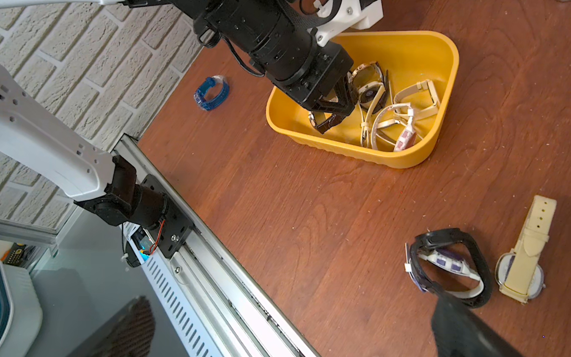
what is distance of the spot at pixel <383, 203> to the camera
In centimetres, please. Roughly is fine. 35
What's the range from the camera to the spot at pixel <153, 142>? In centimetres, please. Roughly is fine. 66
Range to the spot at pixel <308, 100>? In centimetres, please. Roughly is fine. 30
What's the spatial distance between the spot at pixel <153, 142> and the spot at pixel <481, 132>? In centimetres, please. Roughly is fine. 63
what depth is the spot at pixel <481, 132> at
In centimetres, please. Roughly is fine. 32
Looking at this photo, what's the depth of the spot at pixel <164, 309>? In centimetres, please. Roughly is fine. 48
